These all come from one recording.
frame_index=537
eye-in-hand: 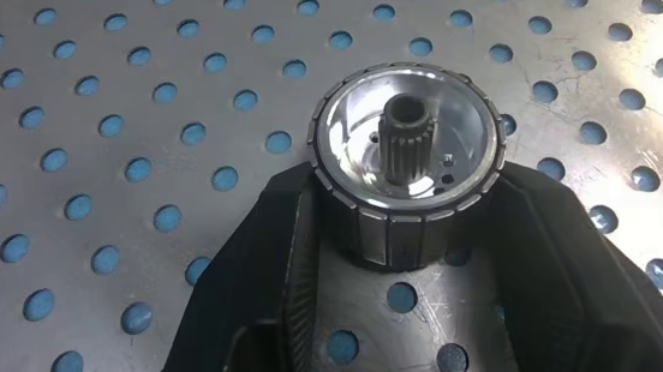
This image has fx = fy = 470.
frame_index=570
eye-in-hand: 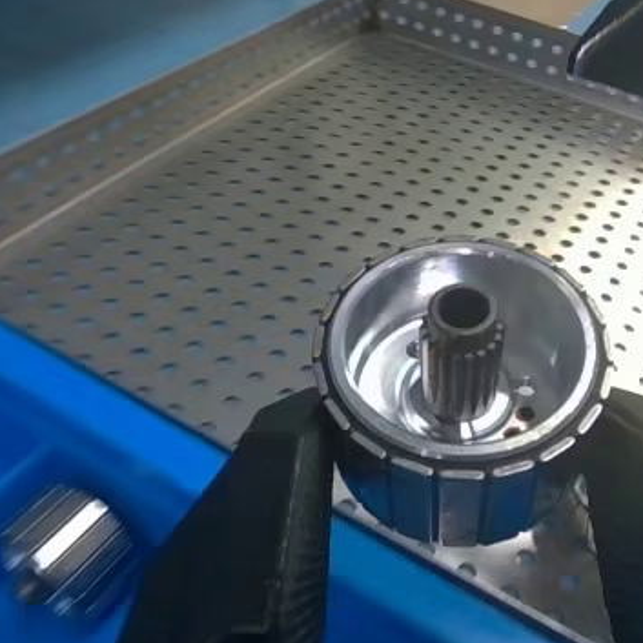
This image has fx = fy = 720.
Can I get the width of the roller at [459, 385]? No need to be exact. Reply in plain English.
My estimate is 4 centimetres.
